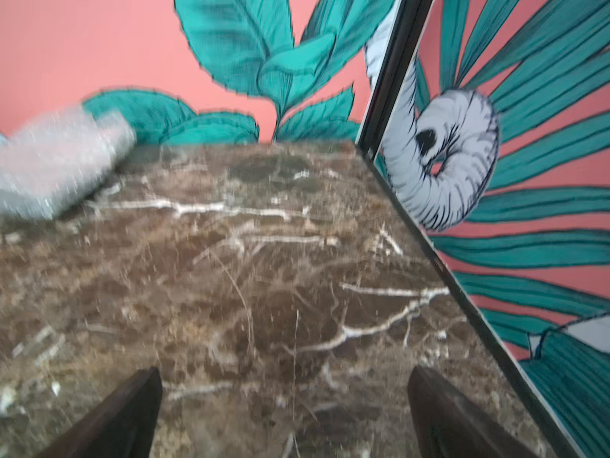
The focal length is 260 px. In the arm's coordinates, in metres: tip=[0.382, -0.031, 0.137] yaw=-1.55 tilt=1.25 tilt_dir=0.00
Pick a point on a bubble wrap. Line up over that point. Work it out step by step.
Bubble wrap: at (31, 177)
Spot straight below the gripper: (270, 443)
Error right in the picture ≈ -0.271 m
Error up in the picture ≈ 0.204 m
Picture right, in the arm's axes = (cos(yaw), sin(yaw)) = (cos(-1.55), sin(-1.55)) = (0.021, -1.000)
Picture up, in the arm's axes = (-sin(yaw), cos(yaw)) = (1.000, 0.021)
Move = error right * picture right + error up * picture up = -0.271 * (0.021, -1.000) + 0.204 * (1.000, 0.021) = (0.198, 0.275) m
New position = tip + move = (0.382, -0.031) + (0.198, 0.275) = (0.580, 0.244) m
Distance to move = sqrt(0.198^2 + 0.275^2) = 0.339 m
Lined up to begin with (within 0.02 m)? 0.339 >= 0.02, so no
